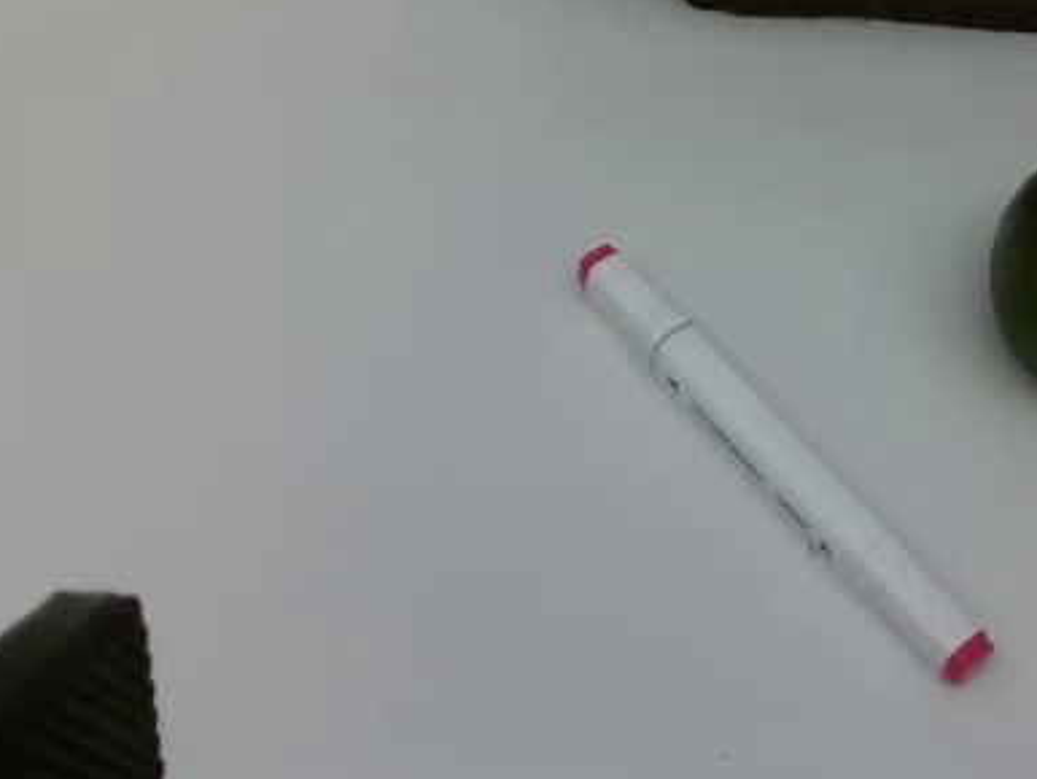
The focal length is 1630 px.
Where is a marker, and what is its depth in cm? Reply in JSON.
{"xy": [847, 535], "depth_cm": 43.0}
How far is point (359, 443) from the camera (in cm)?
44.6
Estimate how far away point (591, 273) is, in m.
0.480
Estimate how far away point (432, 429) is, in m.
0.451
